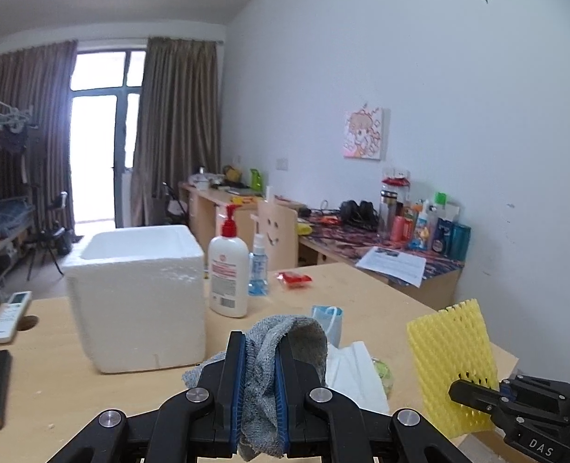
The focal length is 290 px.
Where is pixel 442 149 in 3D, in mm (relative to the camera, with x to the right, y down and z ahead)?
(722, -389, 1136)

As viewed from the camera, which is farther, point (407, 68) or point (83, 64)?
point (83, 64)

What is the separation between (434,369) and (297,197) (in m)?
2.02

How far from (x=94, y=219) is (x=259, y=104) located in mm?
2523

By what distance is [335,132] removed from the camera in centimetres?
175.5

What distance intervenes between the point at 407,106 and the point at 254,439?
152.6cm

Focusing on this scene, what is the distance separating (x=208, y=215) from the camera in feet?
8.59

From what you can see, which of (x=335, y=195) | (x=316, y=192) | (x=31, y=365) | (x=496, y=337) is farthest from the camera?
(x=316, y=192)

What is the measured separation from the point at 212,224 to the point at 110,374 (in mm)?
2408

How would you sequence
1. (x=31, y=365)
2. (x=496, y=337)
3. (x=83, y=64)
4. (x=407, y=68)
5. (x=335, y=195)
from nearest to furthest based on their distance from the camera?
1. (x=31, y=365)
2. (x=496, y=337)
3. (x=407, y=68)
4. (x=335, y=195)
5. (x=83, y=64)

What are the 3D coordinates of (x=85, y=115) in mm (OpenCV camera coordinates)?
(-2468, -1597, 2798)

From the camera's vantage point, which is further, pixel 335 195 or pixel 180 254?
pixel 335 195

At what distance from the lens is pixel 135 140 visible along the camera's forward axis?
313.3 cm

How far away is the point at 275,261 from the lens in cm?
128.2

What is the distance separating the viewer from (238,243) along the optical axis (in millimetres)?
470

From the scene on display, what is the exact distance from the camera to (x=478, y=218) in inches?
39.60

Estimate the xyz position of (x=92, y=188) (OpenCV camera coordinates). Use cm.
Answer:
(-244.3, -63.8, 306.8)

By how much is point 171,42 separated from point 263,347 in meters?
4.13

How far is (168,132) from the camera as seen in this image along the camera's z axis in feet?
10.72

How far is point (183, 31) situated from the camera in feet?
9.97

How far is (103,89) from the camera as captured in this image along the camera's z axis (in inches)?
111.67

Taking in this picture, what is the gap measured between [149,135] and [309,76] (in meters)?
2.22

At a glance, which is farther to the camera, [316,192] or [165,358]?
[316,192]
